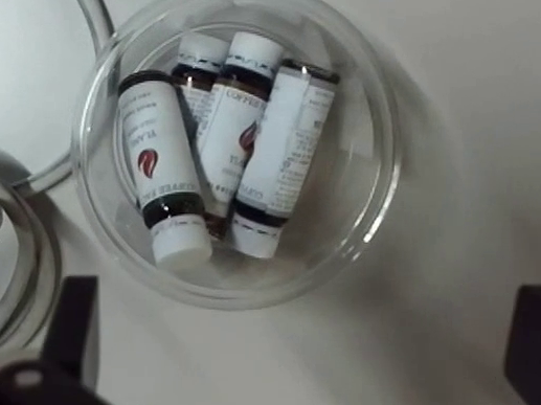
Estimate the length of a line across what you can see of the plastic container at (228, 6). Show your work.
True size: about 14.4 cm
Edge pixels: (74, 153), (396, 135)
Size in the image = sqrt((396 - 74)^2 + (153 - 135)^2) = 323 px
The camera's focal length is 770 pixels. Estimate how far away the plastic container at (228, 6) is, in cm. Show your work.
Distance = focal length * true size / size in the image = 770 * 14.4 / 323 = 34.3 cm
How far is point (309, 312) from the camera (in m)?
0.361
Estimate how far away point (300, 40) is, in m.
0.336
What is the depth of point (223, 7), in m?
0.335
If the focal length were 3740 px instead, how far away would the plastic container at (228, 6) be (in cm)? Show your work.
Distance = focal length * true size / size in the image = 3740 * 14.4 / 323 = 166.7 cm
